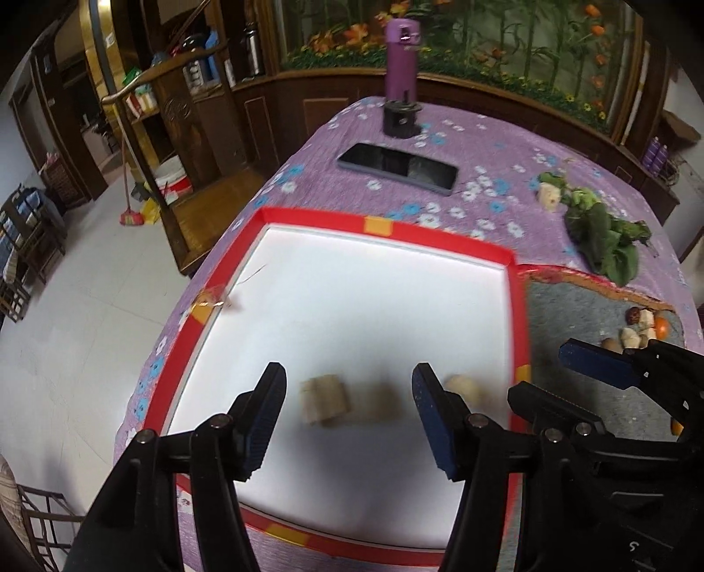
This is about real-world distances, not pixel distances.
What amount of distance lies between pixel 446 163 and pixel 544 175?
0.196m

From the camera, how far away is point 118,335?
1.052m

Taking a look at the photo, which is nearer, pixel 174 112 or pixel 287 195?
pixel 287 195

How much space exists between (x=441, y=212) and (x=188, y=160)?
2.822 ft

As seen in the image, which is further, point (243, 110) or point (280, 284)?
point (243, 110)

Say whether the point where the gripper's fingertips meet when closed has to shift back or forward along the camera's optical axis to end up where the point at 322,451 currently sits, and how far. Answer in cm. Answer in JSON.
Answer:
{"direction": "forward", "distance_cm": 3.0}

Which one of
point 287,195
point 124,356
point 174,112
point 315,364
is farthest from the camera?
point 124,356

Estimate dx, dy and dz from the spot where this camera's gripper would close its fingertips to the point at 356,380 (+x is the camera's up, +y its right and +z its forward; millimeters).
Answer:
(-25, 5, 58)

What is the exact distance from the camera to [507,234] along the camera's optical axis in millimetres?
272

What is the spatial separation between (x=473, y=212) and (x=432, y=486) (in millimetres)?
289

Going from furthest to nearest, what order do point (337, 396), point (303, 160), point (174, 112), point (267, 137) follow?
point (267, 137)
point (174, 112)
point (303, 160)
point (337, 396)

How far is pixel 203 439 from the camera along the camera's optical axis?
2.60 inches

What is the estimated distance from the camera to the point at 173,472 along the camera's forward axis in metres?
0.060

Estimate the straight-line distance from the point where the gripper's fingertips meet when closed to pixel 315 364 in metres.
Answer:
0.071

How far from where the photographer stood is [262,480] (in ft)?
0.486

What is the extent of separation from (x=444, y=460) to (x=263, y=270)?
0.223 meters

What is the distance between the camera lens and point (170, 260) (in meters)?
1.301

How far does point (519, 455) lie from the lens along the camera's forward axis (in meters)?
0.057

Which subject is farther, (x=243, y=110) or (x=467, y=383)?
(x=243, y=110)

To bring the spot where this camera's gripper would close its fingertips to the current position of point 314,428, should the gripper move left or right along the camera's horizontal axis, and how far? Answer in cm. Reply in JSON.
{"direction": "left", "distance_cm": 2.3}

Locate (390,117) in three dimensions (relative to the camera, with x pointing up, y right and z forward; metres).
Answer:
(0.301, 0.069, 0.377)

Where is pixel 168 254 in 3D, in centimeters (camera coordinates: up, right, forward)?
(25.1, -106.1, 132.7)

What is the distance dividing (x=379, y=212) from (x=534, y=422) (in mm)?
259

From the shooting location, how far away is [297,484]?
148mm

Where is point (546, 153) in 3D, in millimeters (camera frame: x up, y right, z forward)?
(314, 430, 410)

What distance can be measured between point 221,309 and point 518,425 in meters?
0.261

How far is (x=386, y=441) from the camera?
0.163 meters
